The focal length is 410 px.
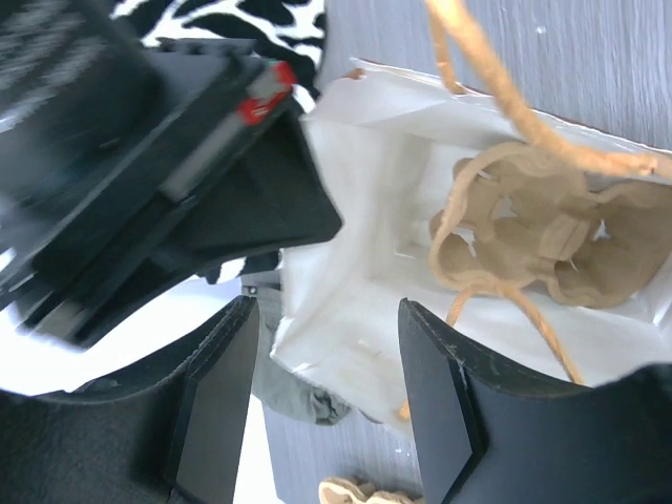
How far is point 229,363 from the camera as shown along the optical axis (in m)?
0.106

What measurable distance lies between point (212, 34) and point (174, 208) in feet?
1.591

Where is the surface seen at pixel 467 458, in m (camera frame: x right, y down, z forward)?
(0.024, 0.037, 0.074)

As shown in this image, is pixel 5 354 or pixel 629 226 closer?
pixel 629 226

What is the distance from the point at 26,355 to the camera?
60.5cm

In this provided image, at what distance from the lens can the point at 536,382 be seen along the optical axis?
7.3cm

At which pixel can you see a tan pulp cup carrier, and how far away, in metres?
(546, 236), 0.296 metres

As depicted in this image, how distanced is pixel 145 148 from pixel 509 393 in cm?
9.2

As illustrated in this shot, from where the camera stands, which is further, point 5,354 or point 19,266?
point 5,354

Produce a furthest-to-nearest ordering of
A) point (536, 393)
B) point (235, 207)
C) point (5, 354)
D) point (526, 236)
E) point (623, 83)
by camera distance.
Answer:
point (5, 354)
point (623, 83)
point (526, 236)
point (235, 207)
point (536, 393)

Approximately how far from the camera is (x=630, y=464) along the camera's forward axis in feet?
0.129

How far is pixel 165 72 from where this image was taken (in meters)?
0.114

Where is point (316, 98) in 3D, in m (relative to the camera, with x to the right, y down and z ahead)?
(-0.028, -0.217, 0.573)

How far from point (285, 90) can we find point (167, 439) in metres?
0.097

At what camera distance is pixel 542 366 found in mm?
271

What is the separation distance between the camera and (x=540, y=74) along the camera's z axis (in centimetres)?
38.5

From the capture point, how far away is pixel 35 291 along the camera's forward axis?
3.63 inches
